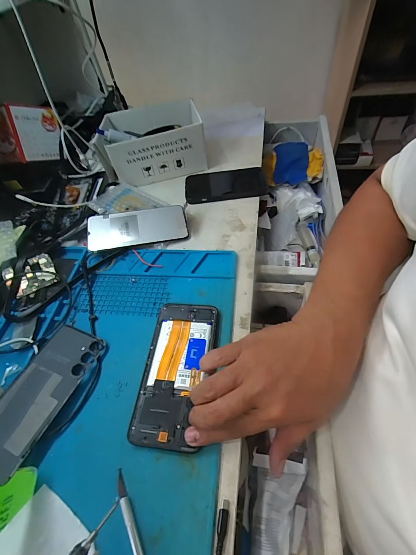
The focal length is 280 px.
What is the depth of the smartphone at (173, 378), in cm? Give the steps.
Edges: (186, 304), (161, 450)
Actual size across the view ≈ 16.8 cm
Size in the image = √((186 − 161)² + (450 − 304)²) = 148 px
Depth = focal length × actual size / size in the image = 280 × 16.8 / 148 = 31.8 cm
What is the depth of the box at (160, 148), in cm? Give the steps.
Edges: (94, 149), (203, 129)
Actual size across the view ≈ 21.7 cm
Size in the image = √((203 − 94)² + (149 − 129)²) = 111 px
Depth = focal length × actual size / size in the image = 280 × 21.7 / 111 = 54.7 cm
